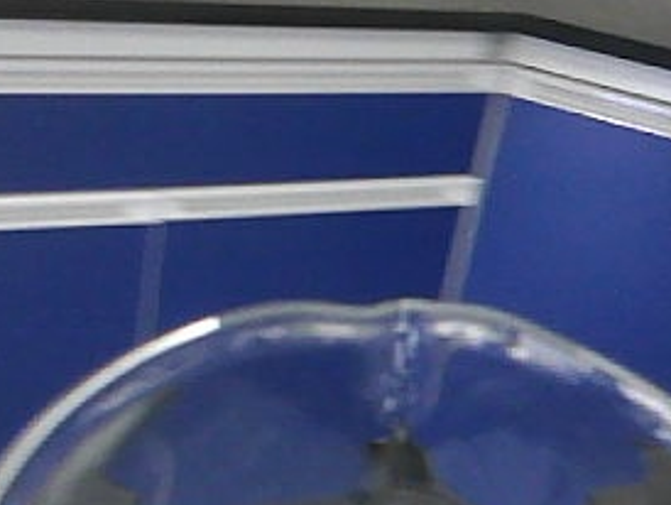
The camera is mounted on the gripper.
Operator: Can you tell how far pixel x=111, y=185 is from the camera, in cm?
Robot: 127.5cm.
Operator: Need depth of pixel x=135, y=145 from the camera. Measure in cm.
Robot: 126.5cm.
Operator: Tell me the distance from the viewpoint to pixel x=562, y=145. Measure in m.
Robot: 1.404m.
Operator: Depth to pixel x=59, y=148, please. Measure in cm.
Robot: 123.3cm.
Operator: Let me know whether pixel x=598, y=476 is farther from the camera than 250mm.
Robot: No.
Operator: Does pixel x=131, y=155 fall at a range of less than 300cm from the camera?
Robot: Yes.
